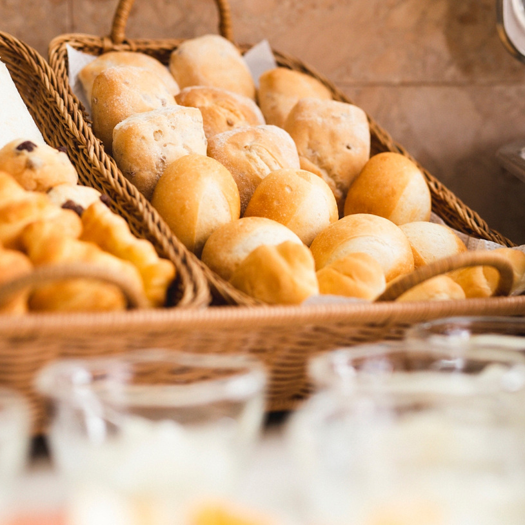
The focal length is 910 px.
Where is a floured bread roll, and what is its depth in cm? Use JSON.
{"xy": [331, 141], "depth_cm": 67.6}
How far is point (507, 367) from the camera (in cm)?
37.3
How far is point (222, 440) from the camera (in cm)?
34.0
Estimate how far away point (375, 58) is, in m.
0.85
